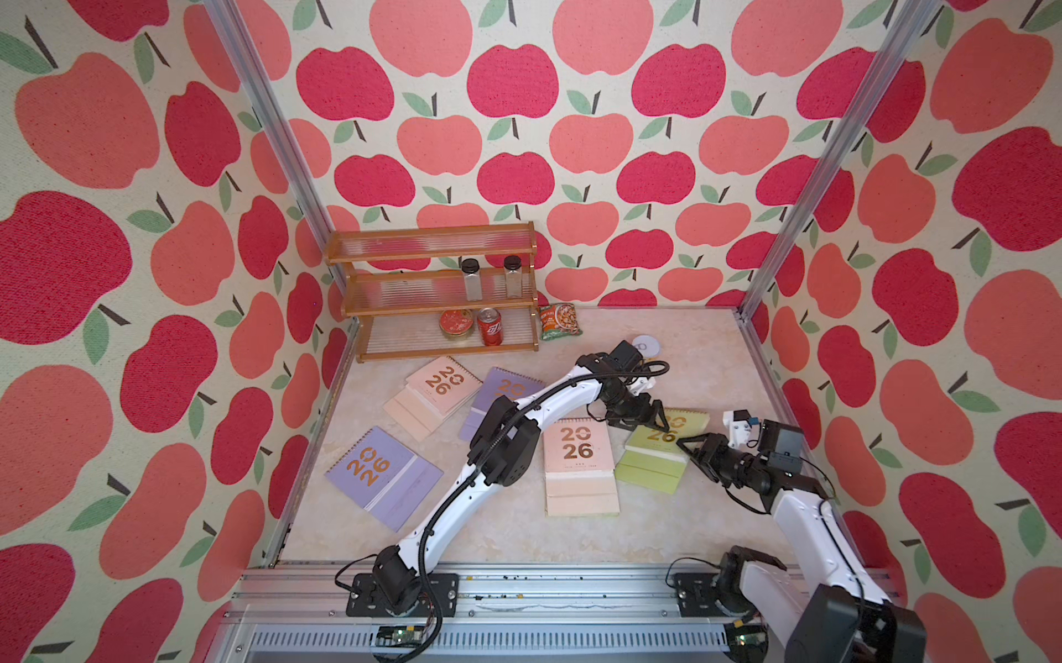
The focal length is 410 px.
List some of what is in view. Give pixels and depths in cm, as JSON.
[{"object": "flat red tin can", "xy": [454, 324], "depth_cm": 113.0}, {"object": "green orange snack packet", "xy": [557, 320], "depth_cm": 116.8}, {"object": "wooden three-tier shelf rack", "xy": [425, 292], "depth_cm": 118.4}, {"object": "red soda can", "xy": [490, 323], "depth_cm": 104.8}]
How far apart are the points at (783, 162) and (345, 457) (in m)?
1.210
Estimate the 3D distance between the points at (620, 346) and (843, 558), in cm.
48.1
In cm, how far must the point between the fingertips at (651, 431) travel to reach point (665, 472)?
11.7
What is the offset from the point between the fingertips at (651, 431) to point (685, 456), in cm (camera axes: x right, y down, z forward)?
3.2, 2.5, -12.0
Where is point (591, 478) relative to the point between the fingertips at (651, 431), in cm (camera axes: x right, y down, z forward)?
-14.6, 9.1, -5.2
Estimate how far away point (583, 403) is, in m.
0.741
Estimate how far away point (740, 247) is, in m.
1.095
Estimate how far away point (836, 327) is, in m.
0.899
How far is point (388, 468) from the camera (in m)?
0.901
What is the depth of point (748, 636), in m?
0.734
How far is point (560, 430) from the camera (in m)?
0.942
